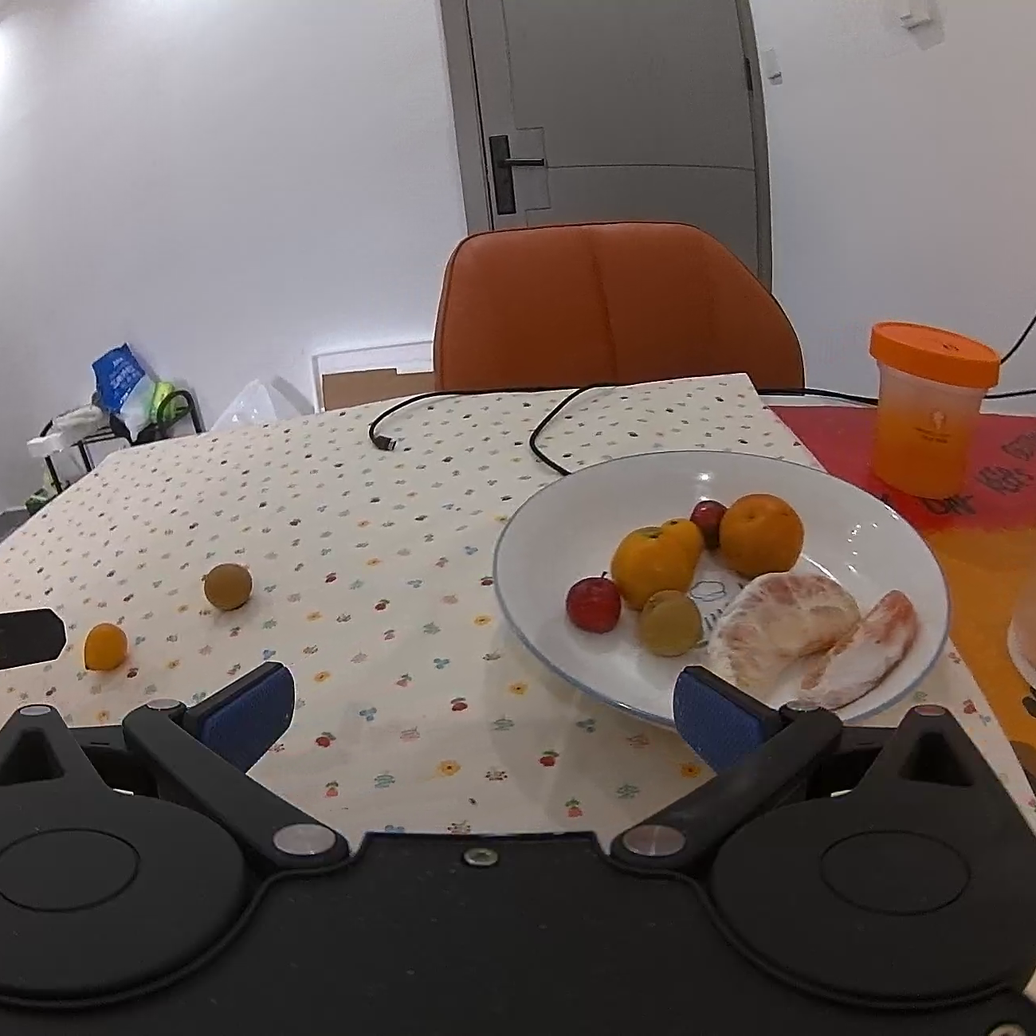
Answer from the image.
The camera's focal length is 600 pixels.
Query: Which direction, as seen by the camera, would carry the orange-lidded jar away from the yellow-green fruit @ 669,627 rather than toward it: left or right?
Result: Right
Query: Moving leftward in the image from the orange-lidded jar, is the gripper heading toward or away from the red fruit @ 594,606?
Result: Toward
